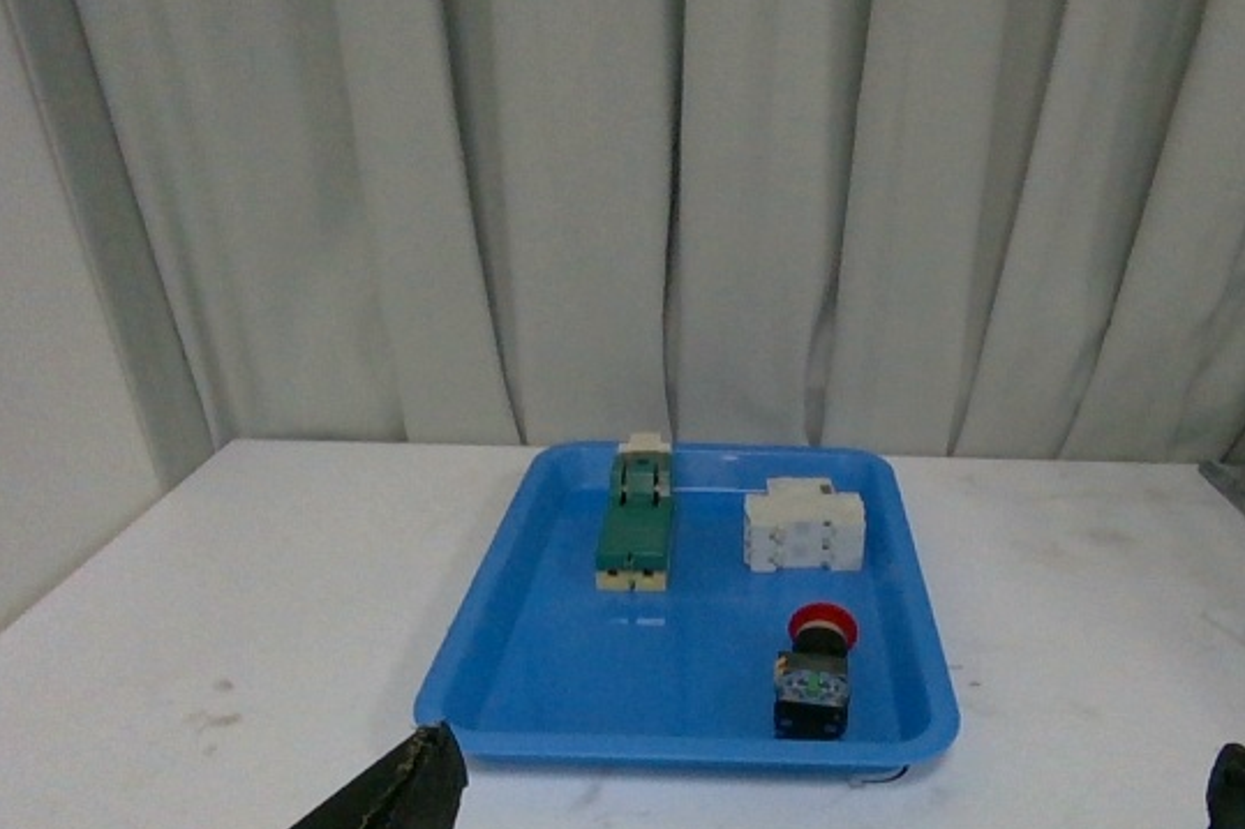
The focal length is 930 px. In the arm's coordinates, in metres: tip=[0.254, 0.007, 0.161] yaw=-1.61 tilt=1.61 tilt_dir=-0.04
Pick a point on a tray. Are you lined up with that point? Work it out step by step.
Tray: pixel (576, 666)
Where the gripper would land if it went straight down: below the image
Gap right in the image ≈ -0.093 m
Gap up in the image ≈ 0.346 m
Image right, in the arm's axes = (cos(yaw), sin(yaw)) = (cos(-1.61), sin(-1.61)) = (-0.039, -0.999)
Image up, in the arm's axes = (-sin(yaw), cos(yaw)) = (0.999, -0.039)
Move = gap right * image right + gap up * image up = -0.093 * (-0.039, -0.999) + 0.346 * (0.999, -0.039) = (0.349, 0.079) m
Target = tip + move = (0.254, 0.007) + (0.349, 0.079) = (0.603, 0.086) m
Length of the move = sqrt(0.349^2 + 0.079^2) = 0.358 m
Lined up (within 0.02 m)? 0.358 >= 0.02, so no
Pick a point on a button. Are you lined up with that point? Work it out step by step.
Button: pixel (814, 666)
Where the gripper would land if it went straight down: below the image
Gap right in the image ≈ 0.036 m
Gap up in the image ≈ 0.306 m
Image right, in the arm's axes = (cos(yaw), sin(yaw)) = (cos(-1.61), sin(-1.61)) = (-0.039, -0.999)
Image up, in the arm's axes = (-sin(yaw), cos(yaw)) = (0.999, -0.039)
Move = gap right * image right + gap up * image up = 0.036 * (-0.039, -0.999) + 0.306 * (0.999, -0.039) = (0.304, -0.048) m
Target = tip + move = (0.254, 0.007) + (0.304, -0.048) = (0.558, -0.041) m
Length of the move = sqrt(0.304^2 + (-0.048)^2) = 0.308 m
Lined up (within 0.02 m)? 0.308 >= 0.02, so no
